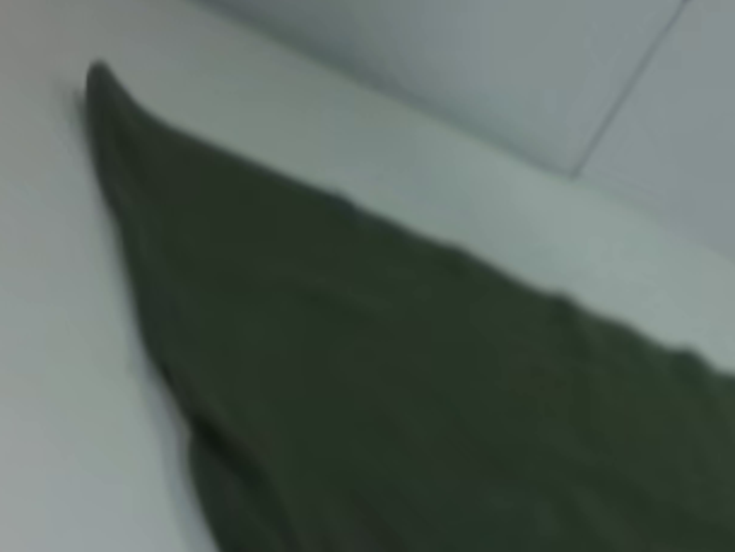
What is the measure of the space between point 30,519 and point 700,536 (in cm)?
30.7

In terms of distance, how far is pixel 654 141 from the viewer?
1121 millimetres

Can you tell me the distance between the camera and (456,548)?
435mm

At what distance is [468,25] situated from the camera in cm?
103.8

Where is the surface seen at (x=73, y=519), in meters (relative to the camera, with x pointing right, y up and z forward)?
(-0.069, -0.057, 0.340)

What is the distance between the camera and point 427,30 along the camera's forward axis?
103.1cm

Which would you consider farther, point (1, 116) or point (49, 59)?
point (49, 59)

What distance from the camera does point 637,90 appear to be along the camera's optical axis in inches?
43.21

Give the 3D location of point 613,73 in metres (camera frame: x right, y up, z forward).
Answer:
(0.178, 0.147, 1.084)

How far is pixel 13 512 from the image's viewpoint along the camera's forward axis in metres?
0.330

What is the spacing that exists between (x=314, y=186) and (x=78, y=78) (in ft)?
0.398

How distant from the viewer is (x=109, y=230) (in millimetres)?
520

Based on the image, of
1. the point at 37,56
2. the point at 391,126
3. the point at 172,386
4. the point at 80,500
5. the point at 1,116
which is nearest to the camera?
the point at 80,500

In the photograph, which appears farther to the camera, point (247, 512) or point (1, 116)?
point (1, 116)

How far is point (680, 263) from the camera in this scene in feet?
3.441

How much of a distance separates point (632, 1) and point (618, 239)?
17.9 cm

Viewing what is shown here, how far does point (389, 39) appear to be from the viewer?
3.369 ft

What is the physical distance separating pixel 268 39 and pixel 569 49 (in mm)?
224

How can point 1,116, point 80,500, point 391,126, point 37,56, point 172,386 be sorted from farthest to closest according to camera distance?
point 391,126
point 37,56
point 1,116
point 172,386
point 80,500

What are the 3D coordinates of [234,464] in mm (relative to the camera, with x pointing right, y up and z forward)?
(-37, -53, 407)

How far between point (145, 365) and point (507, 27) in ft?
2.171

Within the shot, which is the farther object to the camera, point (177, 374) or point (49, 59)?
point (49, 59)

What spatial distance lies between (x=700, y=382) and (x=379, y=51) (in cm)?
37.1
